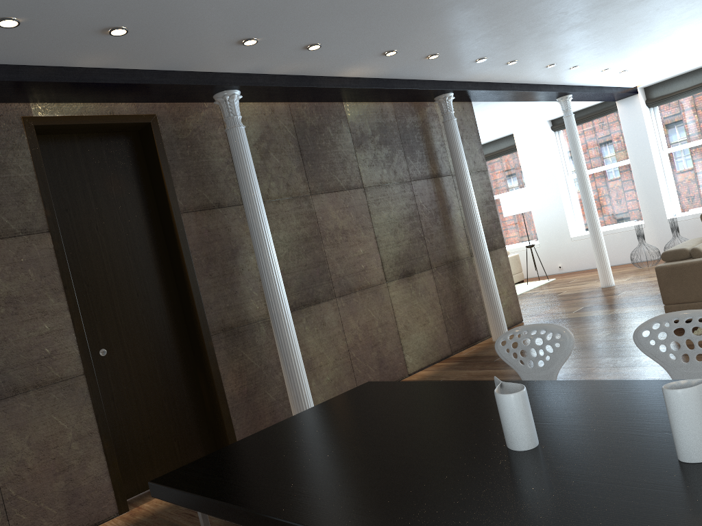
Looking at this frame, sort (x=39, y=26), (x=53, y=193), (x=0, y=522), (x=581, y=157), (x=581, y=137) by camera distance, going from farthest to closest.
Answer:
(x=581, y=137) > (x=581, y=157) > (x=53, y=193) > (x=0, y=522) > (x=39, y=26)

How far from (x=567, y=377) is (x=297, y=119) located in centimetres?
333

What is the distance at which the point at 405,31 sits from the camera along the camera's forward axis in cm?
482

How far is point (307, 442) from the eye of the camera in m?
2.28

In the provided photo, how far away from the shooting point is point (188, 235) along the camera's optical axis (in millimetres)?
4842

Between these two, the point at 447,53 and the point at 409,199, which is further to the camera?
the point at 409,199

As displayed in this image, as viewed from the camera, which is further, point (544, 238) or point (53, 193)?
point (544, 238)

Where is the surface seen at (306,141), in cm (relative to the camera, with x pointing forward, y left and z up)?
(582, 42, 116)

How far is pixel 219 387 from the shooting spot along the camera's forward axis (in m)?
4.82

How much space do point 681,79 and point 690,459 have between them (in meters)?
10.6

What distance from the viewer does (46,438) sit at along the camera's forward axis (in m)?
3.95

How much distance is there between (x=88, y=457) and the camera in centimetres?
410

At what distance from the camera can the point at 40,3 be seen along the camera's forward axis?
122 inches

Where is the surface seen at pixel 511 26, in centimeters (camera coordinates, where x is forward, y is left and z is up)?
(535, -142, 209)

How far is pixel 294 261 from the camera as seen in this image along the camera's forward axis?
5.51m

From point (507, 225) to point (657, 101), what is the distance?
12.6 feet

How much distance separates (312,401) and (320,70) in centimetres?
284

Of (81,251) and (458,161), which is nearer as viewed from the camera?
(81,251)

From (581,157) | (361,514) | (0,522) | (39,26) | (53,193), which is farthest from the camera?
(581,157)

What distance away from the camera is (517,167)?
41.8 ft

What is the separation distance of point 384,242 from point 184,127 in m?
2.37

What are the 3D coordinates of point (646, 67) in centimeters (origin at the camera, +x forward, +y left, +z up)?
(881, -428, 283)

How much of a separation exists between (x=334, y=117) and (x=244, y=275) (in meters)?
2.00
